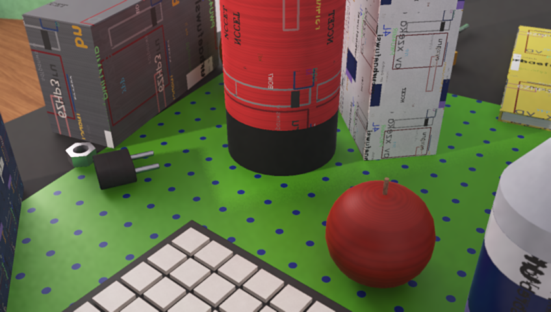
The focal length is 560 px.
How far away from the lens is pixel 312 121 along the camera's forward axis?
40.0 cm

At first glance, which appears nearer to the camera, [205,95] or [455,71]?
[205,95]

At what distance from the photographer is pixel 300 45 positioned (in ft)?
1.194

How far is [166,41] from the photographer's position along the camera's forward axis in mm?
486

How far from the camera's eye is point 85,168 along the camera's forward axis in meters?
0.430

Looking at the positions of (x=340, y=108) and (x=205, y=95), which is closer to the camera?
(x=340, y=108)

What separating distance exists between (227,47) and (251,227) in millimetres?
124

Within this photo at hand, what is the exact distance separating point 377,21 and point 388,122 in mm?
81

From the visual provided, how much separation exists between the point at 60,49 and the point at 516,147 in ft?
1.200

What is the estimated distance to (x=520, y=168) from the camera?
23.8cm

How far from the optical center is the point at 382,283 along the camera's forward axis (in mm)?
304

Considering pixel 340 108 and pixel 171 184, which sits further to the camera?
pixel 340 108

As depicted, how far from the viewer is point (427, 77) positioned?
0.403m

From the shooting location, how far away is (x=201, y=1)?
524 millimetres

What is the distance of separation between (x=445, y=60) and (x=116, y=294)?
26.9 centimetres

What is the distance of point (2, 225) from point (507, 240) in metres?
0.279

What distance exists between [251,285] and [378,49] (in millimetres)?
185

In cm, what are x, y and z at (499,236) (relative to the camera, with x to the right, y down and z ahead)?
(9.7, 3.5, 24.3)

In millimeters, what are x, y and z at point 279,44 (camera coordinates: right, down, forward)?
(3, -72, 362)

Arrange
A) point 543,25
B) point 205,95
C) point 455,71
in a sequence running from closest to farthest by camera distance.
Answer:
point 205,95 < point 455,71 < point 543,25

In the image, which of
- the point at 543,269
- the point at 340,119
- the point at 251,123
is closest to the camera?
the point at 543,269

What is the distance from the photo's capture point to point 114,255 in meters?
0.350

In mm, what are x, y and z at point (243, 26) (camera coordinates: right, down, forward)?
(-21, -84, 364)
